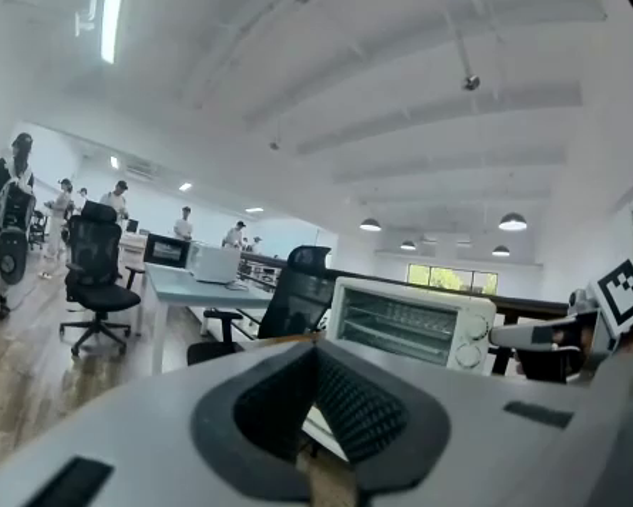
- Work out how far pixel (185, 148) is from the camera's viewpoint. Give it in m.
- 3.04 m.
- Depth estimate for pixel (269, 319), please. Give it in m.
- 1.30 m.
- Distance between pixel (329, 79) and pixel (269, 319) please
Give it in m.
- 3.04 m.
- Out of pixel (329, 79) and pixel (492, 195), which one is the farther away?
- Pixel (492, 195).
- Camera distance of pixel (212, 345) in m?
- 1.10 m.
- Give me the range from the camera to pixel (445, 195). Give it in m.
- 4.67 m.
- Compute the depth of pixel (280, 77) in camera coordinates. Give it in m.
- 2.47 m.
